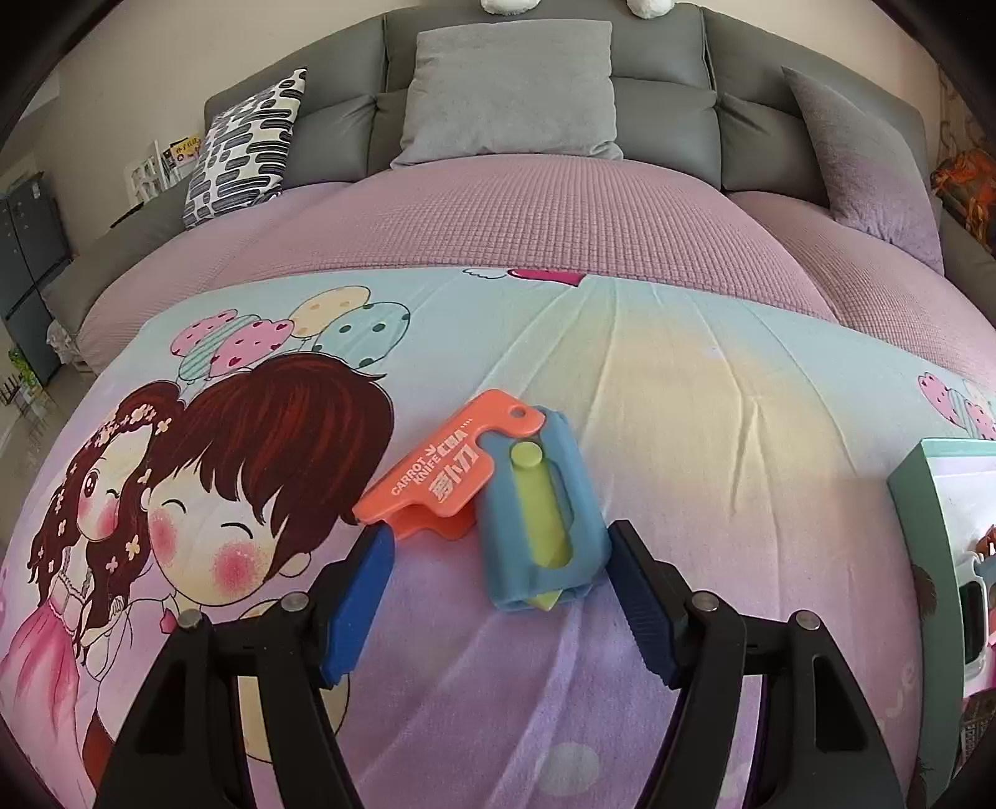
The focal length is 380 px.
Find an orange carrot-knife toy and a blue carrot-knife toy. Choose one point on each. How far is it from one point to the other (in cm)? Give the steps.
Orange carrot-knife toy: pixel (436, 476), depth ≈ 12.0 cm
Blue carrot-knife toy: pixel (543, 512), depth ≈ 11.5 cm
Offset across the image ≈ 3.5 cm
Depth offset = 12.0 − 11.5 = 0.5 cm
Total distance = √(offset across the image² + depth offset²) = √(3.5² + 0.5²) = 3.5 cm
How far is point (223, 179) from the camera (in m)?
0.593
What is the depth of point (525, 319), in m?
0.203
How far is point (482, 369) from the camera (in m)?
0.178
